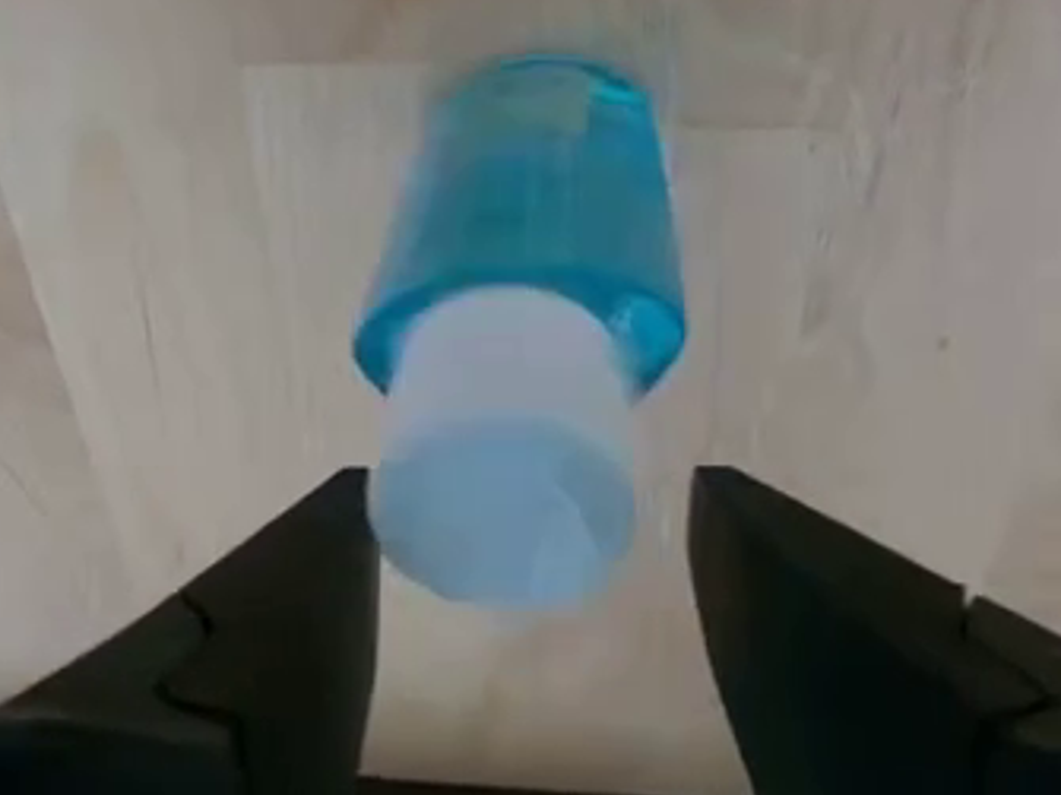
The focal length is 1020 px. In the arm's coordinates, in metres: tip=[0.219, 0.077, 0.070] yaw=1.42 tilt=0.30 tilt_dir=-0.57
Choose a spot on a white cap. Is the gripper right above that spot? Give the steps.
White cap: pixel (511, 375)
Going straight down, the gripper lands at: (557, 182)
Error right in the picture ~ -0.003 m
Error up in the picture ~ 0.024 m, ignoring height (the point only appears below the landing spot because of the viewpoint)
Picture right, in the arm's axes = (cos(yaw), sin(yaw)) = (cos(1.42), sin(1.42)) = (0.150, 0.989)
Picture up, in the arm's axes = (-sin(yaw), cos(yaw)) = (-0.989, 0.150)
Move = error right * picture right + error up * picture up = -0.003 * (0.150, 0.989) + 0.024 * (-0.989, 0.150) = (-0.024, 0.001) m
Target = tip + move = (0.219, 0.077) + (-0.024, 0.001) = (0.195, 0.078) m
Distance to move = sqrt((-0.024)**2 + 0.001**2) = 0.024 m
Lined up (within 0.02 m)? 0.024 >= 0.02, so no
